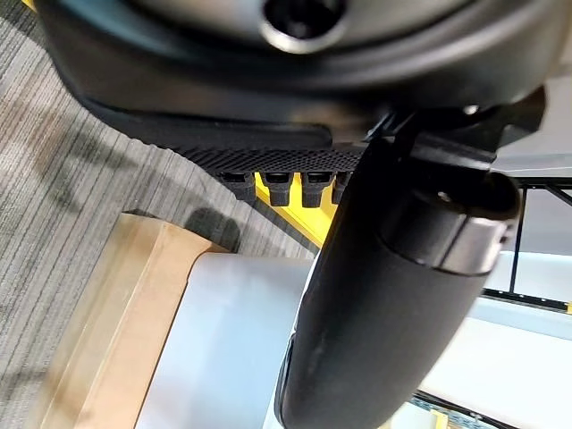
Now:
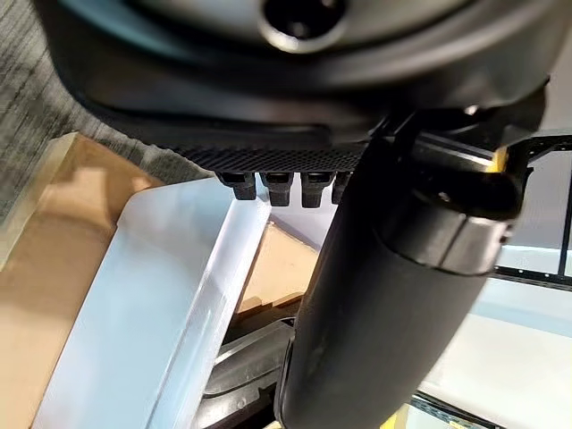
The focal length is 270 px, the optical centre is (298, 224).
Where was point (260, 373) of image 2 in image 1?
hidden
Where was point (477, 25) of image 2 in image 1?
on the gripper
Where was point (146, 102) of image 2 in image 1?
on the gripper
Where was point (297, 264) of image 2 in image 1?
hidden
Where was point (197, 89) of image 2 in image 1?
on the gripper
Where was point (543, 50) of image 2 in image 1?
on the gripper
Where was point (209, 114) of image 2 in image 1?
on the gripper
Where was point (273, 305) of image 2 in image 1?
hidden
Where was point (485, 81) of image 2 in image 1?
on the gripper
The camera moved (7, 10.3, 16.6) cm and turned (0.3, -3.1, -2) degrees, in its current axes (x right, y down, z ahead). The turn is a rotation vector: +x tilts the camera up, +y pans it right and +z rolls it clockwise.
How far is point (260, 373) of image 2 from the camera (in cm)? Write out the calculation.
Same point in image 1: hidden, so can't triangulate
Depth by eye: about 35.0 cm
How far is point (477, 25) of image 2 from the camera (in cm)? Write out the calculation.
Same point in image 1: it moves with the camera, so can't triangulate
Depth by eye: about 3.6 cm
